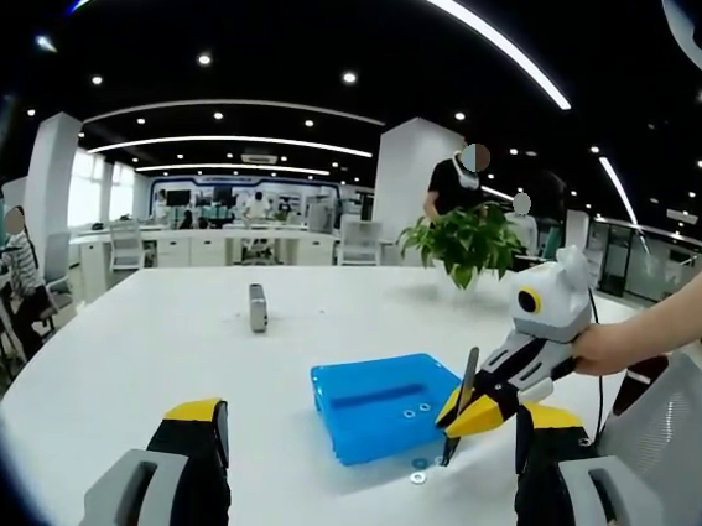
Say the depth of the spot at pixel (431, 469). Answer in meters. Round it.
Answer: ~0.2 m
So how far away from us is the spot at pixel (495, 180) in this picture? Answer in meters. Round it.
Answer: ~4.3 m
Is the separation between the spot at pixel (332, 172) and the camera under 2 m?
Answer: No
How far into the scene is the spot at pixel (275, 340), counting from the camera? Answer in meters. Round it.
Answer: ~0.5 m
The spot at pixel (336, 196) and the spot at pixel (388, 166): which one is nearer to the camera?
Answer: The spot at pixel (388, 166)
